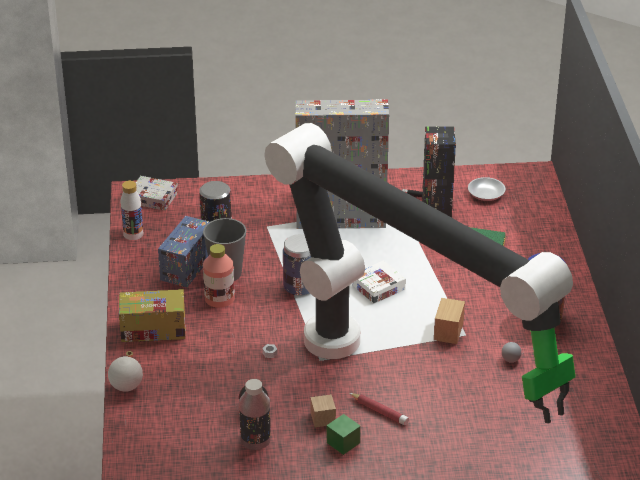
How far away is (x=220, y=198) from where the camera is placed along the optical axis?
11.545ft

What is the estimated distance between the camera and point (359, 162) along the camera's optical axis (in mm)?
3525

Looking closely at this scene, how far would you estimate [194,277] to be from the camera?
137.32 inches

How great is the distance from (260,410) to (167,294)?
1.361 ft

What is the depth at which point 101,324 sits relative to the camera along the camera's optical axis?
4724 mm

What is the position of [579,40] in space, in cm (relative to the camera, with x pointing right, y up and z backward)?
(54.5, 41.9, -349.7)

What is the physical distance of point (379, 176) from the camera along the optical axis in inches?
139.67

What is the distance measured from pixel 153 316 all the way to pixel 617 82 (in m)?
2.91

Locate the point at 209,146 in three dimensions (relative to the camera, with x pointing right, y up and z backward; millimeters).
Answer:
(-361, 306, -5450)

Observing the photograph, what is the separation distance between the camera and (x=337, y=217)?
3610 mm

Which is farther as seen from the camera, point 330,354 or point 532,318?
point 330,354

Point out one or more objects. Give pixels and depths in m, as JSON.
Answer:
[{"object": "box", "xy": [380, 282], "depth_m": 3.429}, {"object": "block", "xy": [343, 434], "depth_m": 3.050}]

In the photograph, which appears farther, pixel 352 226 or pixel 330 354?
pixel 352 226

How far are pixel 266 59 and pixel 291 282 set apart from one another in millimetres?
2579

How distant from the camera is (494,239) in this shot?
3.56m

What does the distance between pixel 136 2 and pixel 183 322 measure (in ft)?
10.26

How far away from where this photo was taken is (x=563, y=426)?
313.0 centimetres

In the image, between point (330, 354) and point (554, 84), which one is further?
point (554, 84)
